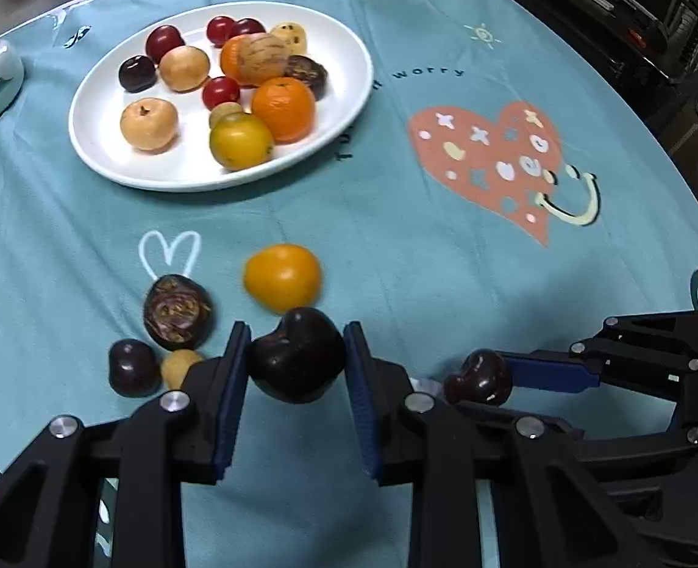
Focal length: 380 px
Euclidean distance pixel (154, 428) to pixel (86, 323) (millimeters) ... 171
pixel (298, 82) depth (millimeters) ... 228
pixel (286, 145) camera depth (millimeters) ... 247
